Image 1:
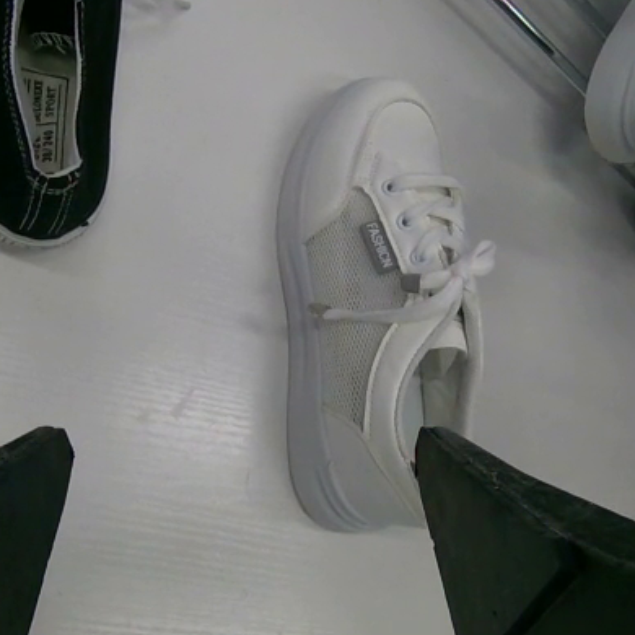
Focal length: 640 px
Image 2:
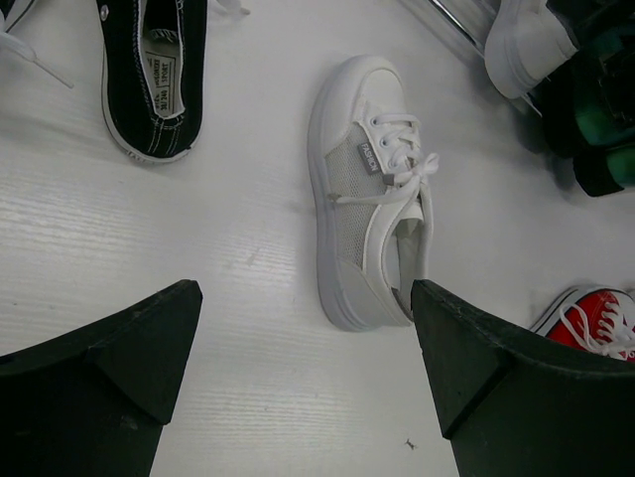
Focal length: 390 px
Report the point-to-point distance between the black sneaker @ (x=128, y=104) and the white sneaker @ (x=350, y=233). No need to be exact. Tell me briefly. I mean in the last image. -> Close to 17 cm.
